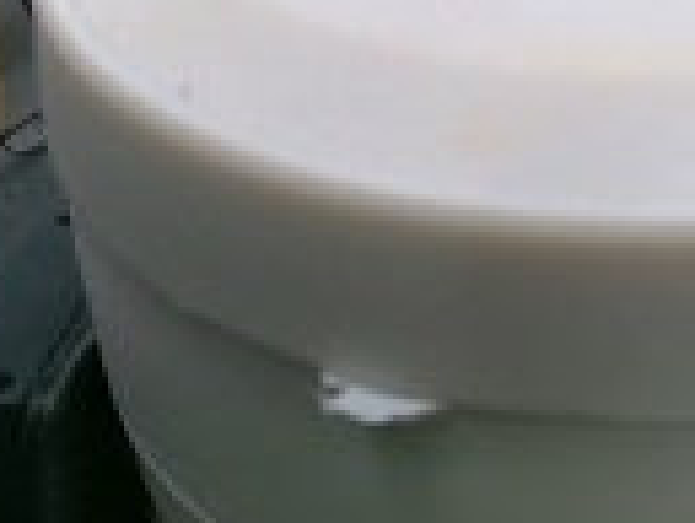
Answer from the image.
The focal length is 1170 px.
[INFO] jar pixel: <563, 250>
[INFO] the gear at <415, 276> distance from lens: Can't see any gear.
